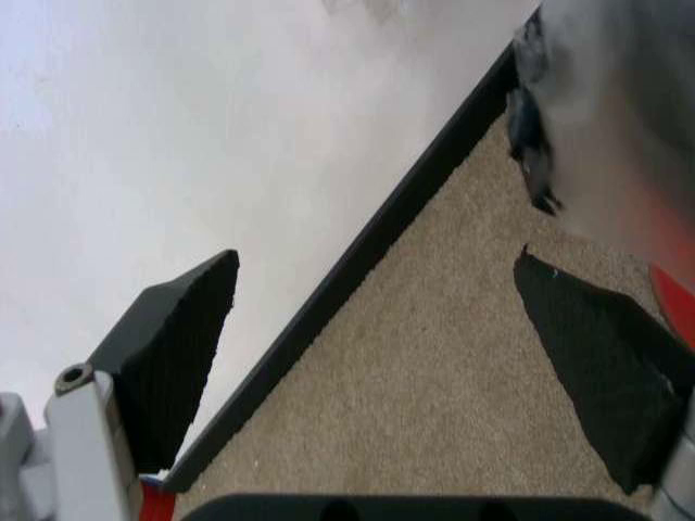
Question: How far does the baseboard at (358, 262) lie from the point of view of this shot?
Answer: 0.496 metres

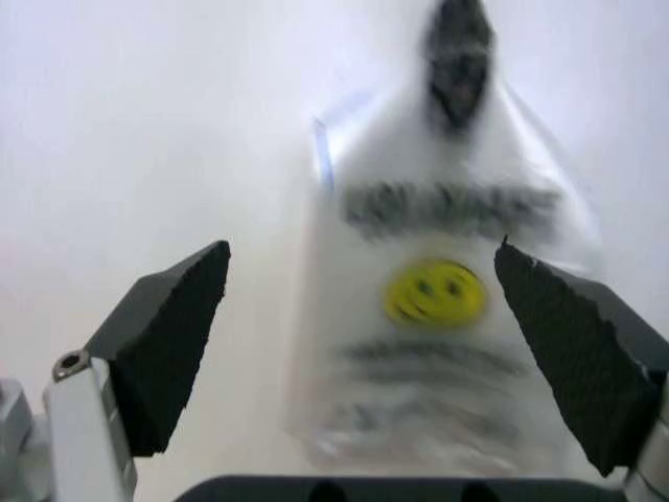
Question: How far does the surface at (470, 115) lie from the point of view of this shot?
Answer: 0.361 metres

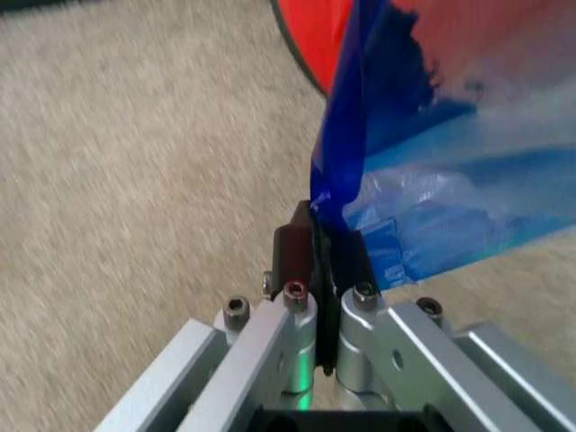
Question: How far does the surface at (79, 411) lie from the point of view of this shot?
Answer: 0.264 metres

